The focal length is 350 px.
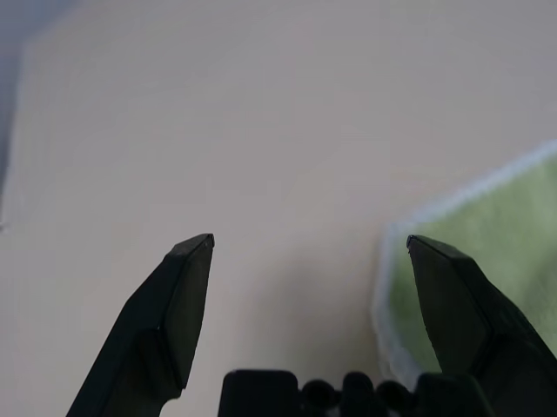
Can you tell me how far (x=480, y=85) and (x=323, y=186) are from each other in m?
0.130

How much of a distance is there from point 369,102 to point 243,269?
164 millimetres

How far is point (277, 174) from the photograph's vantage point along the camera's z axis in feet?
0.903

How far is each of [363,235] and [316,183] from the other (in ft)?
0.187

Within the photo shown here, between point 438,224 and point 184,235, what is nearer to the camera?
point 438,224

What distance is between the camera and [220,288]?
0.246m

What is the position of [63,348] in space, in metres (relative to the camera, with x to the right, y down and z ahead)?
(-0.180, 0.112, 0.281)

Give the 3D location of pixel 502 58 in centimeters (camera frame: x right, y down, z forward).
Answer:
(15.8, -11.1, 24.0)

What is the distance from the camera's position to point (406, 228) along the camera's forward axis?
0.210m

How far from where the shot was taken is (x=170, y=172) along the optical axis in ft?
1.095

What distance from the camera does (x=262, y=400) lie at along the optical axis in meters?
0.059

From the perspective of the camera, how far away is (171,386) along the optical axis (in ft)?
0.282

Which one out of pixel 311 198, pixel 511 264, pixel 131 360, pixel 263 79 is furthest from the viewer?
pixel 263 79

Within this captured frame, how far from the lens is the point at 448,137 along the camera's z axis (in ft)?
0.748

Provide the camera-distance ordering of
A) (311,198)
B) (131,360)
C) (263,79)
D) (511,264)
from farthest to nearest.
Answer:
(263,79)
(311,198)
(511,264)
(131,360)

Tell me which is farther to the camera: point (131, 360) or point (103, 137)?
point (103, 137)

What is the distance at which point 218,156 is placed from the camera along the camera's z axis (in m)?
0.316

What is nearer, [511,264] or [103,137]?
[511,264]

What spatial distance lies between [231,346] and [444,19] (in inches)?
12.01

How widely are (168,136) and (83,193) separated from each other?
4.67 inches

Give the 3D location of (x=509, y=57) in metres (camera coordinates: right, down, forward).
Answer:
(0.161, -0.110, 0.238)

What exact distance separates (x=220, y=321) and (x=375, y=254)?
0.371 ft

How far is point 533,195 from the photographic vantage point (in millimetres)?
185
